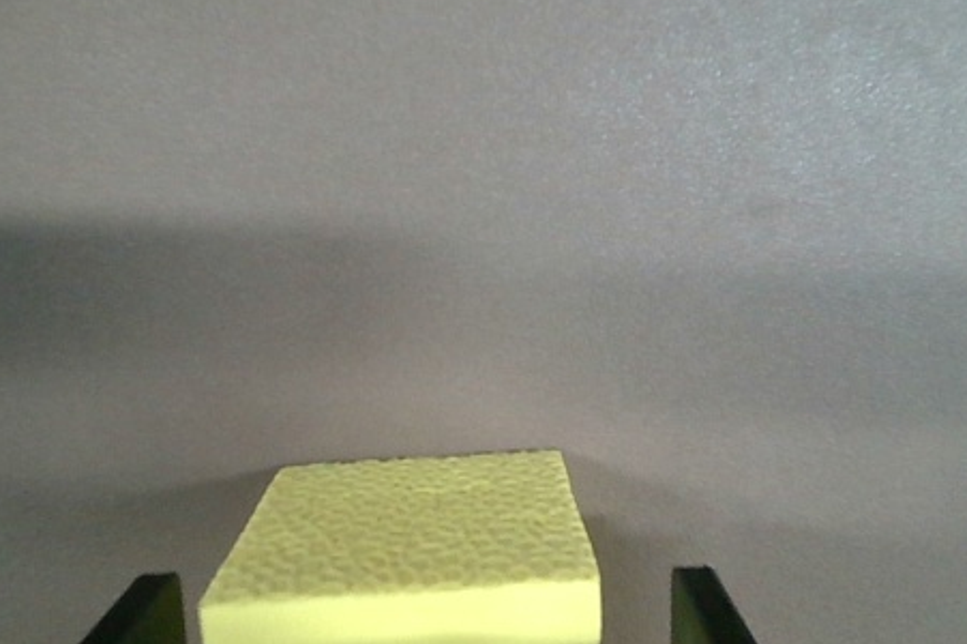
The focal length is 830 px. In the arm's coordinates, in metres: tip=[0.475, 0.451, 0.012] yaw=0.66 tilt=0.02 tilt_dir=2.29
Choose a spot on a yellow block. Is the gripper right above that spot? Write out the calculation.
Yellow block: at (406, 619)
Going straight down, the gripper lands at: (430, 580)
Gap right in the image ≈ 0.000 m
Gap up in the image ≈ 0.014 m, ignoring height (the point only appears below the landing spot because of the viewpoint)
Image right, in the arm's axes = (cos(yaw), sin(yaw)) = (cos(0.66), sin(0.66)) = (0.790, 0.613)
Image up, in the arm's axes = (-sin(yaw), cos(yaw)) = (-0.613, 0.790)
Move = gap right × image right + gap up × image up = 0.000 × (0.790, 0.613) + 0.014 × (-0.613, 0.790) = (-0.009, 0.011) m
Target = tip + move = (0.475, 0.451) + (-0.009, 0.011) = (0.466, 0.462) m
Distance to move = √((-0.009)² + 0.011²) = 0.014 m
Lined up (within 0.02 m)? 0.014 < 0.02, so yes
